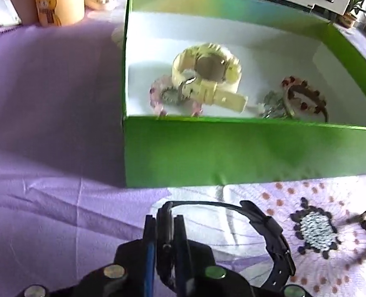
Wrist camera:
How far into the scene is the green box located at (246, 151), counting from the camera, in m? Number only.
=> 0.154
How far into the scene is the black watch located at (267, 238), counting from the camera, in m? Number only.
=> 0.137
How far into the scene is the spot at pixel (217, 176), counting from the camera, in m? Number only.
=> 0.178
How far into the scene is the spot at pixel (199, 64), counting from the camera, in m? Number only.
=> 0.245
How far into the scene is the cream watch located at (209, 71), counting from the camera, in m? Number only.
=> 0.248
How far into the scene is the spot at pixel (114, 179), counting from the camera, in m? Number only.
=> 0.178
